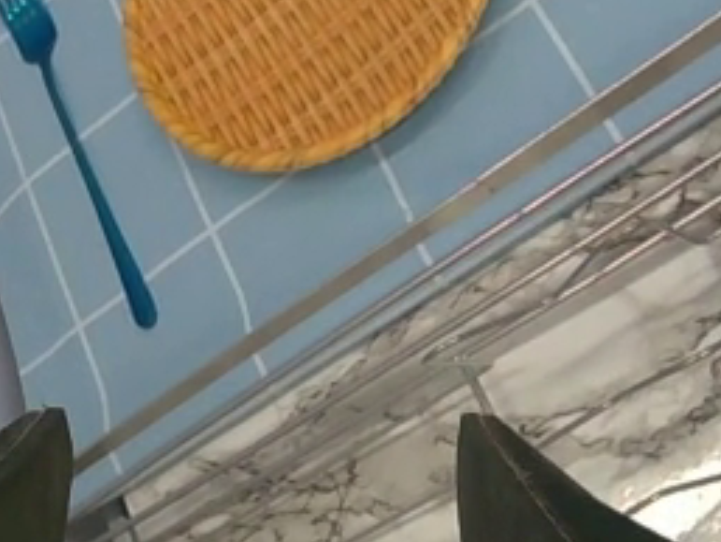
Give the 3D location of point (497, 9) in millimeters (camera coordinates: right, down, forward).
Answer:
(53, -102, 435)

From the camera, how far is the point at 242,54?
18.74 inches

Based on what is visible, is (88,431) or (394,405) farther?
(88,431)

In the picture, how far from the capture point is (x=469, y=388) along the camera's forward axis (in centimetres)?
41.3

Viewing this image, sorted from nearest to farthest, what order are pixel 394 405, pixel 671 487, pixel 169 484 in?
pixel 671 487, pixel 394 405, pixel 169 484

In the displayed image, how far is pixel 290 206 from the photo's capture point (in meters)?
0.462

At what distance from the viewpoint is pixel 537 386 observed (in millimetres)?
402

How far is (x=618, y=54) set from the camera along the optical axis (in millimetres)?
409

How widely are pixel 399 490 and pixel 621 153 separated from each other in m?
0.149

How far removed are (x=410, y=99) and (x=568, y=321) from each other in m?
0.102

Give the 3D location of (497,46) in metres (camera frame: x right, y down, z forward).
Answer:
(0.053, -0.087, 0.432)

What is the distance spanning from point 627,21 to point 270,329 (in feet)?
0.599

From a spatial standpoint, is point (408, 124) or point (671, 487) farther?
point (408, 124)

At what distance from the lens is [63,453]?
145 millimetres

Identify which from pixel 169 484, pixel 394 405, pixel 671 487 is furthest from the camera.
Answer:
pixel 169 484

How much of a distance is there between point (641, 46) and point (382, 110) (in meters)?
0.097

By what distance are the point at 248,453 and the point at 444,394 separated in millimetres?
90

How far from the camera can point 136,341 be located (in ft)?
1.596

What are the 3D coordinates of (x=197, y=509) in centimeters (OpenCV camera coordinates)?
(-6.9, 10.0, 45.7)

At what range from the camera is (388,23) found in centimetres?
44.4

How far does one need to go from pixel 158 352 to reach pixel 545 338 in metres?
0.173

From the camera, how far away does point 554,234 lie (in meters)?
0.410
